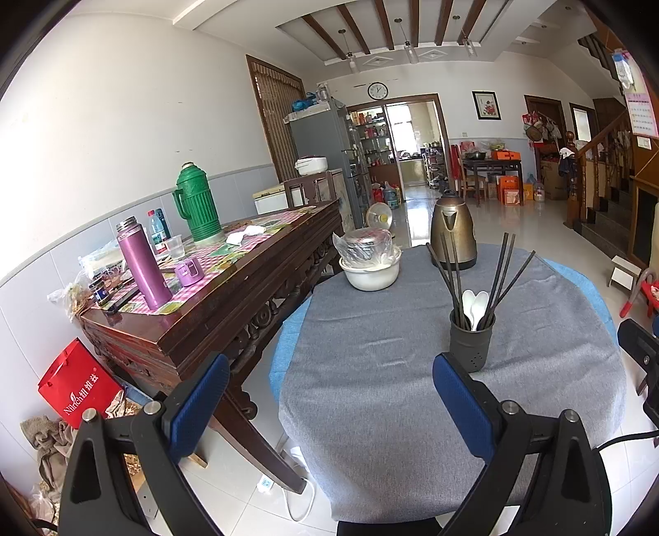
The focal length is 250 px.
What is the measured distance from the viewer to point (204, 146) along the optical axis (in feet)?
5.146

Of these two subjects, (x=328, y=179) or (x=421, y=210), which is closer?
(x=328, y=179)

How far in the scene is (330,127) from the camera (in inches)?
104.49

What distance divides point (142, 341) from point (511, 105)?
5.532 m

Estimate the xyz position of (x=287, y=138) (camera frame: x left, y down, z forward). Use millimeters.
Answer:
(522, -1810, 2771)

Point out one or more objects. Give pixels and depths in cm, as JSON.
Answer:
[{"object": "dark carved wooden sideboard", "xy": [214, 313], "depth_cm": 45.8}, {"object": "purple metal flask", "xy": [142, 264], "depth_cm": 40.5}, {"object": "green thermos jug", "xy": [196, 202], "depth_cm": 80.7}]

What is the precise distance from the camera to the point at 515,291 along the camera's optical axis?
0.527 meters

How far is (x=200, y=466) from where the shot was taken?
2.658ft

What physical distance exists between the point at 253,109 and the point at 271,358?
260.2 centimetres

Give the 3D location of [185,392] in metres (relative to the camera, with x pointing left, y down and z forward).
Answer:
(0.054, 0.041, 0.078)

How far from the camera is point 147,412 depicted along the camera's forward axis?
63 mm

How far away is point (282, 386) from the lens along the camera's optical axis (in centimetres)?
46.3

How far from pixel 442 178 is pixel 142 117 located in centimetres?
486.9

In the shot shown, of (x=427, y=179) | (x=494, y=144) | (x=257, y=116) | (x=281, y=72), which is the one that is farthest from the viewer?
(x=427, y=179)

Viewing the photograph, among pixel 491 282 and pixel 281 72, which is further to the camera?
pixel 281 72

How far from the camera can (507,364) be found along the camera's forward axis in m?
0.360

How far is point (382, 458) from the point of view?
0.956 feet

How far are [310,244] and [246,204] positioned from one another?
4.880ft
